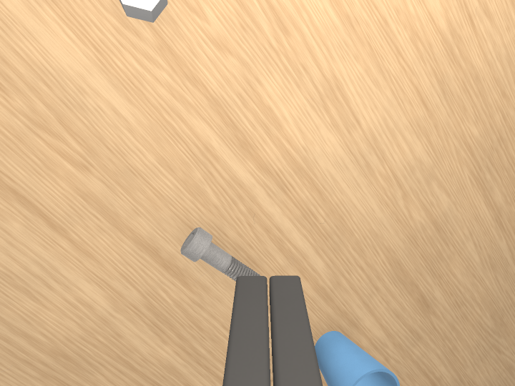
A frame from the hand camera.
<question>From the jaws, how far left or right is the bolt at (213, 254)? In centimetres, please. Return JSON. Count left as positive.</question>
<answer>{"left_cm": 5}</answer>
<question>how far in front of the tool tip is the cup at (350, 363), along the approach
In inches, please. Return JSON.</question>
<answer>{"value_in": 4}</answer>
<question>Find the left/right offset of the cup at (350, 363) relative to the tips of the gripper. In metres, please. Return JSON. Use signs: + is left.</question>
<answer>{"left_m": -0.09}</answer>
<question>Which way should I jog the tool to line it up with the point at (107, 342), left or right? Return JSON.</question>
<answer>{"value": "left"}</answer>
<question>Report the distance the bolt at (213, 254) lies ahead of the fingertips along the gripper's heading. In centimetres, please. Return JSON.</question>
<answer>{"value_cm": 13}</answer>
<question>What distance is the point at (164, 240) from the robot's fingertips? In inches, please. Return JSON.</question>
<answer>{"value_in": 7}</answer>
